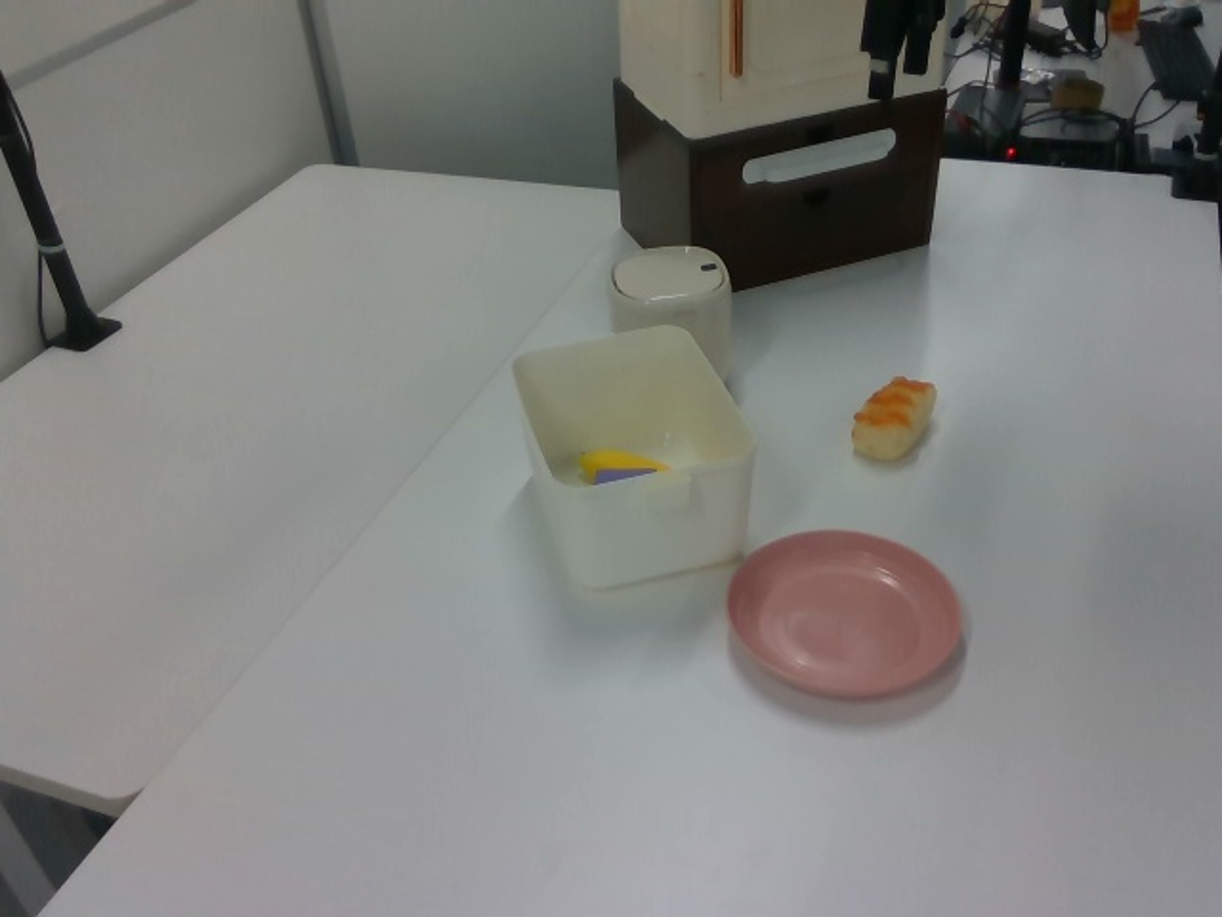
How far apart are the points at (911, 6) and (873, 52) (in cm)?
5.6
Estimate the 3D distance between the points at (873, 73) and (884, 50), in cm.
3.4
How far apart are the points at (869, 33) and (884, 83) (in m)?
0.05
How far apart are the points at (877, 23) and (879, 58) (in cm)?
3.3
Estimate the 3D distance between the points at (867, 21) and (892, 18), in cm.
2.2
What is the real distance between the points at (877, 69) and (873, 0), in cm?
6.3
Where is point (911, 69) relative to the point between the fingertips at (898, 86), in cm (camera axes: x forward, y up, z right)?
2.9, 2.6, 2.0
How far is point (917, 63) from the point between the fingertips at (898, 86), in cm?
4.5
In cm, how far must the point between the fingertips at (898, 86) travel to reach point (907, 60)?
4.6
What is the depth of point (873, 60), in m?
1.03
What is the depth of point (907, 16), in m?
1.02
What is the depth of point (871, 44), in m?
1.01
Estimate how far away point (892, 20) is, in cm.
99.3
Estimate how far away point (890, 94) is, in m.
1.04
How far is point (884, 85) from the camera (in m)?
1.04
